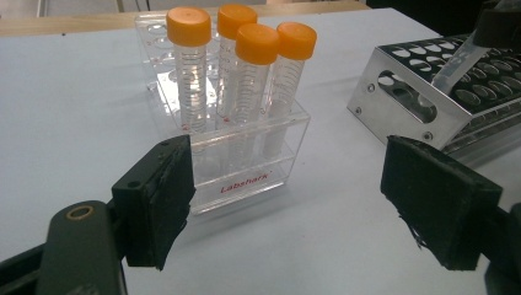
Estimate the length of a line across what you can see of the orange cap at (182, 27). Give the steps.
Physical span ≈ 2.0 cm
Endpoints: (167, 27), (210, 27)
Apparent span = 210 − 167 = 43 px
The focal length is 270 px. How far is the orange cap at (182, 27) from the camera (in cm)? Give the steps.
Distance from the camera = focal length × physical span / apparent span = 270 × 2.0 / 43 = 12.6 cm
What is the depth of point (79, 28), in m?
0.370
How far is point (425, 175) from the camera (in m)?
0.078
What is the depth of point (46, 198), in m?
0.178
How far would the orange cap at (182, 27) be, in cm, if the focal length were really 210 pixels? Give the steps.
Distance from the camera = focal length × physical span / apparent span = 210 × 2.0 / 43 = 9.8 cm
